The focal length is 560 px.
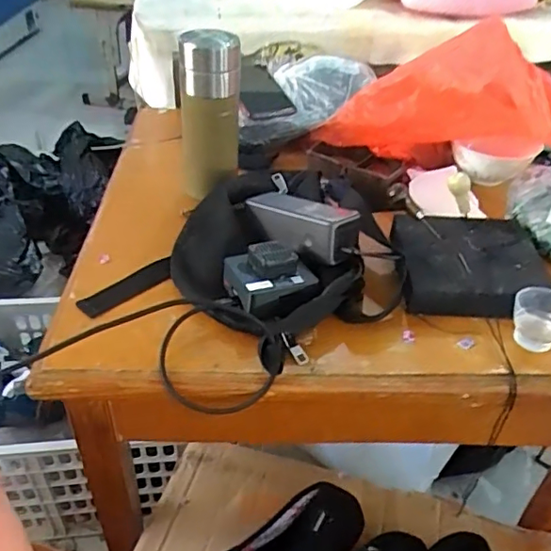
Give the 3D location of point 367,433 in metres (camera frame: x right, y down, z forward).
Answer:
(0.095, 0.164, 0.573)

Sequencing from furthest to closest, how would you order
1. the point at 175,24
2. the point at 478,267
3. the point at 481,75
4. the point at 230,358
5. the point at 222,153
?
the point at 175,24 → the point at 222,153 → the point at 481,75 → the point at 478,267 → the point at 230,358

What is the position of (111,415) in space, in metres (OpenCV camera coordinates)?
(-0.163, 0.139, 0.545)

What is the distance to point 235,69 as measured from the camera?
0.643 metres

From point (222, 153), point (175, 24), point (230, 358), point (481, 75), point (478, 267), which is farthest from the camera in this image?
point (175, 24)

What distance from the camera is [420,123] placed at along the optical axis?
0.766 meters

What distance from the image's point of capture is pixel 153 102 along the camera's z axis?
3.416ft

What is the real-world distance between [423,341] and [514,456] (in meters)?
0.697

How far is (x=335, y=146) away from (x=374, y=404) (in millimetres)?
438

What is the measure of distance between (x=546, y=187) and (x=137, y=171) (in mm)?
558

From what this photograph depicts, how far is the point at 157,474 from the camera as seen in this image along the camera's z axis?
34.44 inches

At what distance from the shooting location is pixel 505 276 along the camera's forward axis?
0.576 meters

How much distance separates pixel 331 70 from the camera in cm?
86.1

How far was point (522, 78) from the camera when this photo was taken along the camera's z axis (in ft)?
2.190

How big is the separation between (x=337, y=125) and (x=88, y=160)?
1.099m

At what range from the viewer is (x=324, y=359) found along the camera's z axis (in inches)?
20.55

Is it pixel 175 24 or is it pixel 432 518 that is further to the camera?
pixel 175 24

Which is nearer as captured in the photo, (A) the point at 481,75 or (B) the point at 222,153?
(A) the point at 481,75

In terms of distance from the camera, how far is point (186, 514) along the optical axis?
69.6 cm

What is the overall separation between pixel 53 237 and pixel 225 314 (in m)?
1.155

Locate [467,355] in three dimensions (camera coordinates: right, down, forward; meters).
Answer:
(0.183, 0.077, 0.534)

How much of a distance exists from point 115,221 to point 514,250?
0.521m
